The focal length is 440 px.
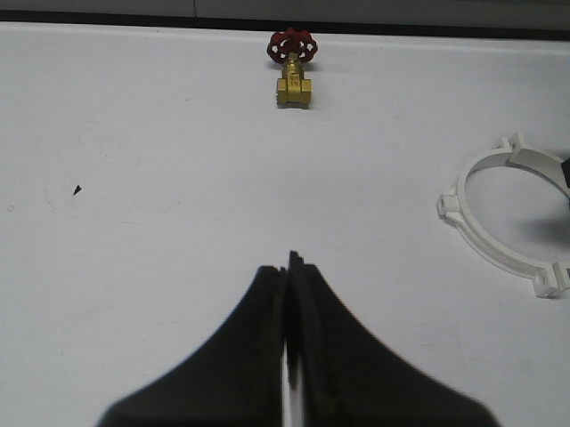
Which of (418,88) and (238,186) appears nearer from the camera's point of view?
(238,186)

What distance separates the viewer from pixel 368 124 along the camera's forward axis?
1.446 feet

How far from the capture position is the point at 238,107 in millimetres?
442

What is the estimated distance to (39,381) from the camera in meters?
0.286

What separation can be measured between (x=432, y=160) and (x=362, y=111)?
0.287 ft

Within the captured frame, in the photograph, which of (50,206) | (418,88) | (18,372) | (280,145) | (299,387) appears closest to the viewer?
(299,387)

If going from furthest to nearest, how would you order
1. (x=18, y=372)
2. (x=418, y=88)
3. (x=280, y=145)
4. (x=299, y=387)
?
(x=418, y=88) > (x=280, y=145) > (x=18, y=372) > (x=299, y=387)

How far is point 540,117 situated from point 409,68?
0.145m

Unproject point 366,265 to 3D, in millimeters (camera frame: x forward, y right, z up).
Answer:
(349, 64, -57)

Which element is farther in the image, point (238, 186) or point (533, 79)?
point (533, 79)

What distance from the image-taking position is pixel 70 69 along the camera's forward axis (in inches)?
17.97

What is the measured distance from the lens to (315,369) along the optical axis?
7.1 cm

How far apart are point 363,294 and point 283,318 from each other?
247mm

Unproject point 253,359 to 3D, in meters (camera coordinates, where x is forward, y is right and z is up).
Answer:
(0.074, -0.005, -0.028)

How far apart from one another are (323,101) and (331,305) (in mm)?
380

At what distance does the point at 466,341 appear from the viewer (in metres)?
0.319

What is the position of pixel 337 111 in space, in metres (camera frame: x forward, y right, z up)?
(0.448, 0.054, 0.084)

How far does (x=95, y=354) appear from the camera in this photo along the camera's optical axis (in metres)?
0.298

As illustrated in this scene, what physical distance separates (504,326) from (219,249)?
8.78 inches

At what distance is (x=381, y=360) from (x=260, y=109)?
1.273 feet

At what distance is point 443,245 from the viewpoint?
36.4cm

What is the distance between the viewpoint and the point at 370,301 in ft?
1.088

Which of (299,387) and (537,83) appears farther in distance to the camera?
(537,83)
